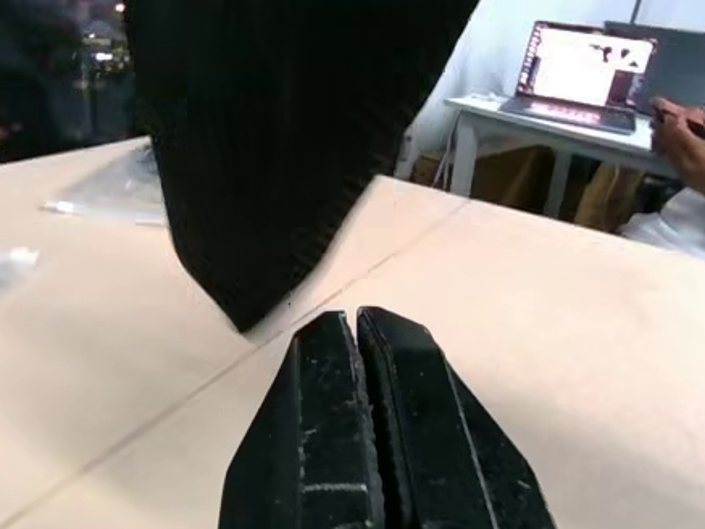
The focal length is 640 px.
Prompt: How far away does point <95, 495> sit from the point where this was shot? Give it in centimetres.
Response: Approx. 24.5 centimetres.

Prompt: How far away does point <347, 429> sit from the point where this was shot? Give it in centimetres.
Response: Approx. 6.6 centimetres.

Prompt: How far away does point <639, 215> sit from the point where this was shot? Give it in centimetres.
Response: Approx. 104.7 centimetres.

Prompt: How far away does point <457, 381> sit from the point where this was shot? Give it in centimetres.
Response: Approx. 7.6 centimetres.

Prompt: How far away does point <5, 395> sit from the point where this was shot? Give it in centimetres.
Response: Approx. 28.9 centimetres.

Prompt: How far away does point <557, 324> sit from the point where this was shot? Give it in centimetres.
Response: Approx. 45.9 centimetres.

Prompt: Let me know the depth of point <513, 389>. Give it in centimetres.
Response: Approx. 37.3 centimetres.

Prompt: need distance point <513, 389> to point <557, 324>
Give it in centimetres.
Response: Approx. 10.3 centimetres.

